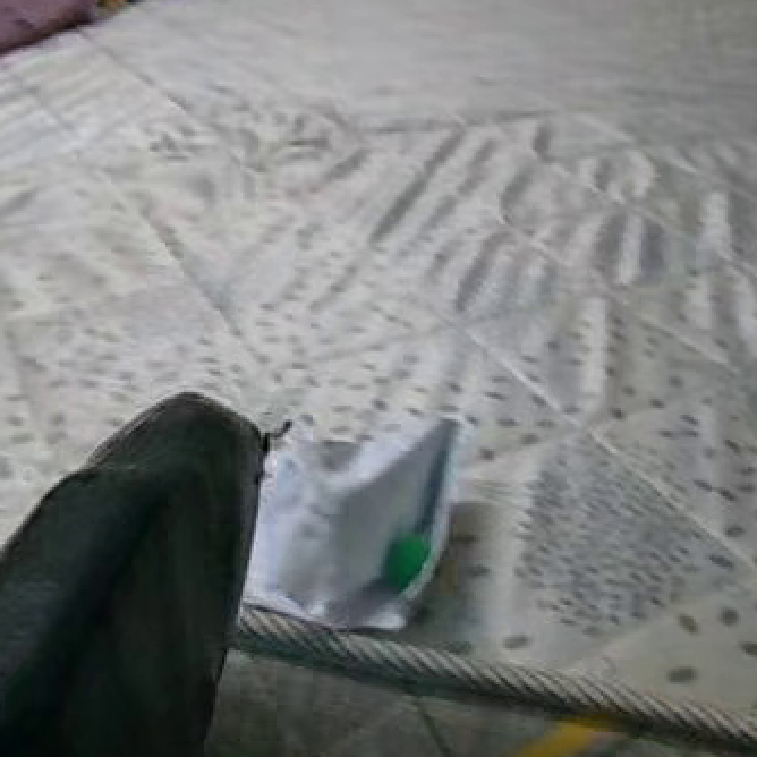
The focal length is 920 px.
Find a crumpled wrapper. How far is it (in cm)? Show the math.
Location: (356, 526)
Opposite edges: (336, 627), (367, 439)
Apparent size = √((367 − 336)² + (627 − 439)²) = 191 px
True size ≈ 6.0 cm
Distance from the camera = focal length × true size ÷ apparent size = 920 × 6.0 ÷ 191 = 28.9 cm
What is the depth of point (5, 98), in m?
0.711
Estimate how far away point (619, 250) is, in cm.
54.3
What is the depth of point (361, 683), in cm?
28.0
